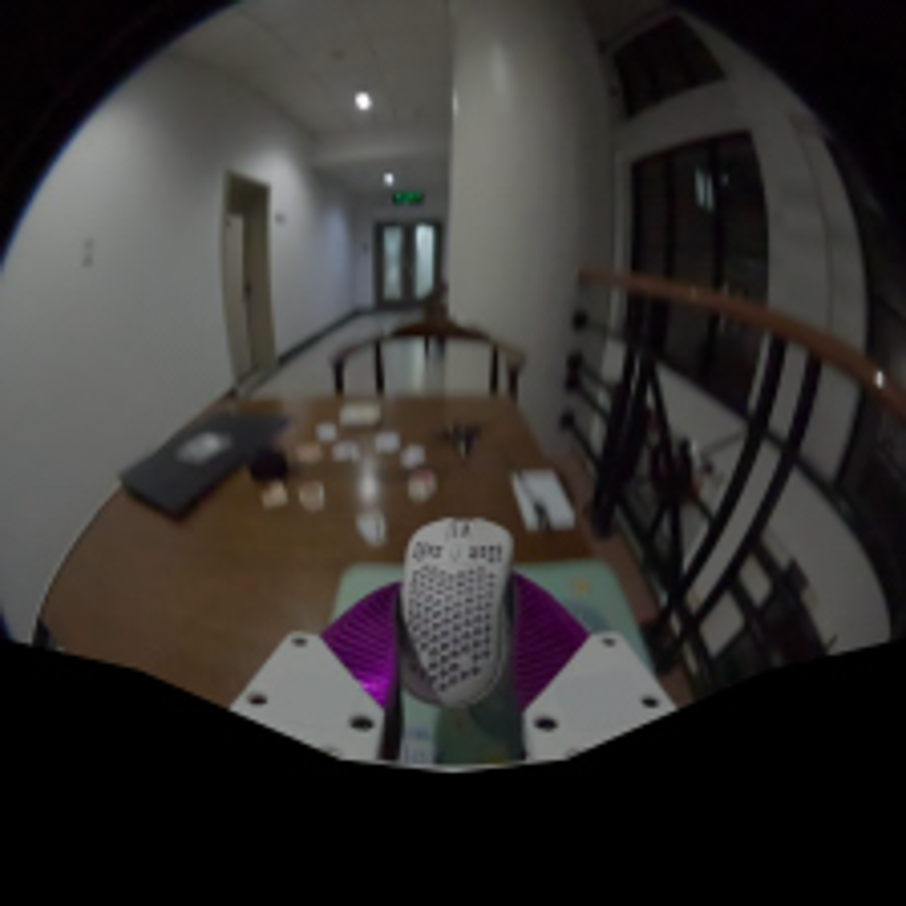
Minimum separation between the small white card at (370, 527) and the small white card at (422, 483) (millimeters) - 52 mm
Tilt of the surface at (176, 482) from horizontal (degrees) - 2 degrees
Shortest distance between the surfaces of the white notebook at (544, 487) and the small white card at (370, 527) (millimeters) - 159 mm
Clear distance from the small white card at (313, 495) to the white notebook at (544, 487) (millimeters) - 239 mm
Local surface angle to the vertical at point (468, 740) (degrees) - 89 degrees
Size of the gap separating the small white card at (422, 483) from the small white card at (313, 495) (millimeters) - 111 mm
